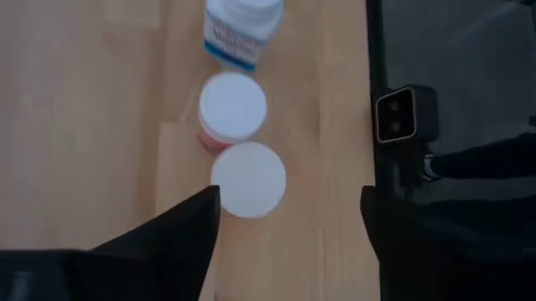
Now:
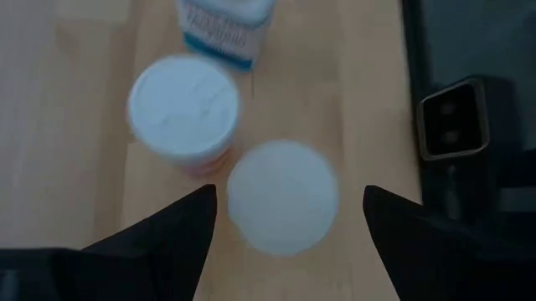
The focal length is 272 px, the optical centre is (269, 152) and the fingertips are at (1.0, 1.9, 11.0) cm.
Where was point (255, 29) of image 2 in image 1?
[263, 44]
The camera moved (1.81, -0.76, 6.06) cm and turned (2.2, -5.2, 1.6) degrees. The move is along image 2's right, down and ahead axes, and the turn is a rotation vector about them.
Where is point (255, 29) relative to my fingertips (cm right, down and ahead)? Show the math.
Same point in image 1: (263, 44)
Lens distortion: small
Corrected for the turn = (263, 44) rotated by (-2.2, 5.2, -1.6) degrees = (285, 56)
Disparity in x = 285 - 255 = 30 px
Pixels from centre = 285 - 269 = 16 px
Depth = (focal length * move right - pixels from centre * move ahead) / disparity = (272 * 1.81 - 16 * 6.06) / 30 = (492.32 - 96.96) / 30 = 395.36 / 30 = 13.2 cm
Right of the camera = (x - centre x) * depth / focal length = (255 - 269) * 13.2 / 272 = -0.7 cm
Down from the camera = (y - centre y) * depth / focal length = (29 - 152) * 13.2 / 272 = -6.0 cm
From the fingertips = (right, down, depth) - fingertips = (-0.7, -6.0, 13.2) - (1.0, 1.9, 11.0) = (-1.7, -7.9, 2.2) cm
Between the fingers? no
